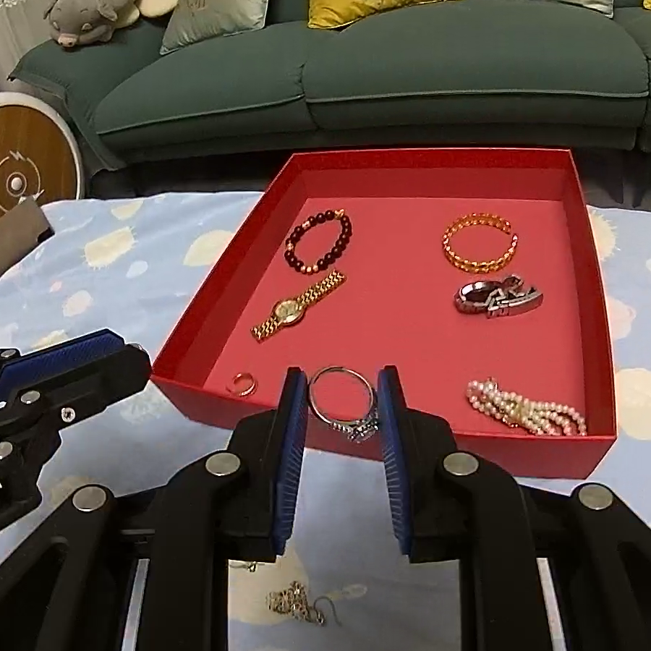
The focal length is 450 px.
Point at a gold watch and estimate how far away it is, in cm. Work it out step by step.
Pixel: (289, 311)
Endpoints: (251, 332), (343, 280)
Span in the image = sqrt((343 - 251)^2 + (332 - 280)^2) = 106 px
Physical span ≈ 7.6 cm
Distance = focal length * physical span / span in the image = 450 * 7.6 / 106 = 32.3 cm
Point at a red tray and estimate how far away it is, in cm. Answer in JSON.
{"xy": [394, 314], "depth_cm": 29.3}
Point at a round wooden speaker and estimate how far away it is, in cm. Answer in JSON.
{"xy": [12, 154], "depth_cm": 94.9}
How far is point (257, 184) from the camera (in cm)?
129.0
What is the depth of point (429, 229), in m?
0.348
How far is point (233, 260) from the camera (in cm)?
30.9
